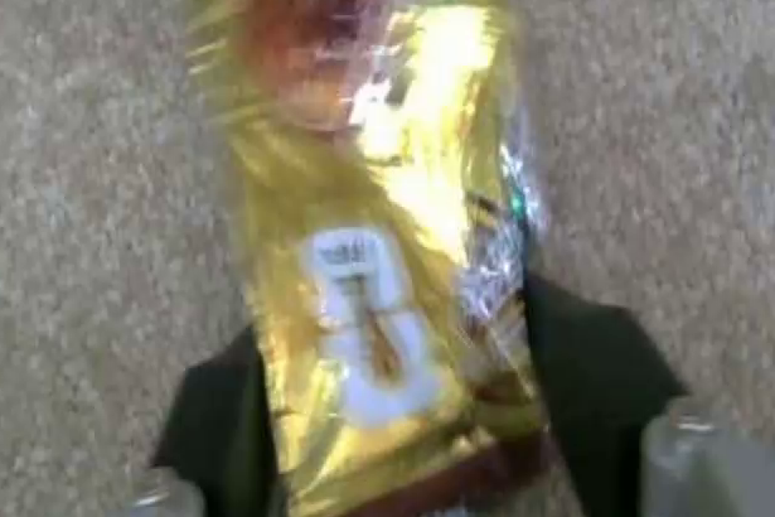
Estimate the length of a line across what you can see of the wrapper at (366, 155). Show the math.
Physical size ≈ 4.9 cm
Edges: (236, 182), (522, 125)
Size in pixels = √((522 − 236)² + (182 − 125)²) = 292 px
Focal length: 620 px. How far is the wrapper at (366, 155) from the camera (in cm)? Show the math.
Depth = focal length × physical size / size in pixels = 620 × 4.9 / 292 = 10.4 cm
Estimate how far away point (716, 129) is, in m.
0.131
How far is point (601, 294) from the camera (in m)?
0.123
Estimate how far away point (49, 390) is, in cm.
12.1
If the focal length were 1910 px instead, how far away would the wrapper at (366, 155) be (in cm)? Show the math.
Depth = focal length × physical size / size in pixels = 1910 × 4.9 / 292 = 32.1 cm
